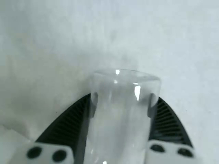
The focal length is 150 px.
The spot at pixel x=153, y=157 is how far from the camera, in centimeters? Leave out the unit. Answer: 7.1
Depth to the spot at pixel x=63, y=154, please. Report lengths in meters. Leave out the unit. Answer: 0.075
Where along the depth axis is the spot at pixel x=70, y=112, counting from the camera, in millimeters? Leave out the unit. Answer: 109
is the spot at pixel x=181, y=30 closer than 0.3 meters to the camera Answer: yes
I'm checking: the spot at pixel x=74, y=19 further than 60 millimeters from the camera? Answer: yes
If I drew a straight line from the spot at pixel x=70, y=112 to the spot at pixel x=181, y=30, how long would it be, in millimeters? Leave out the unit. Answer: 130
